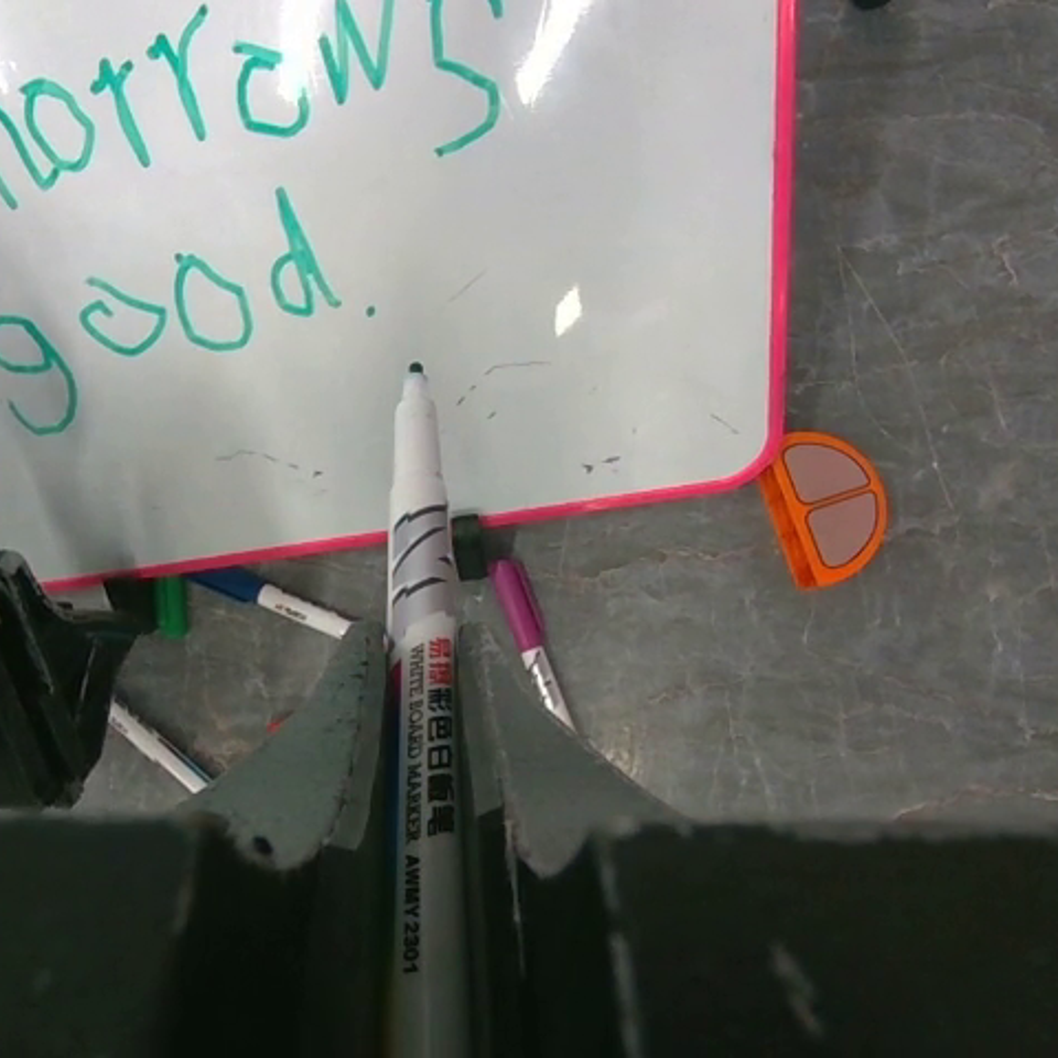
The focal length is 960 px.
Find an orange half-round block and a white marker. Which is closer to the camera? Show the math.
Orange half-round block: pixel (823, 490), depth: about 38.3 cm
White marker: pixel (419, 583), depth: about 13.9 cm
Compare the depths: 13.9 < 38.3
Closer to the camera: white marker
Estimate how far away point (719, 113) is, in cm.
29.9
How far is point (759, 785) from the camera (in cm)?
40.3
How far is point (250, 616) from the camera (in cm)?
43.6
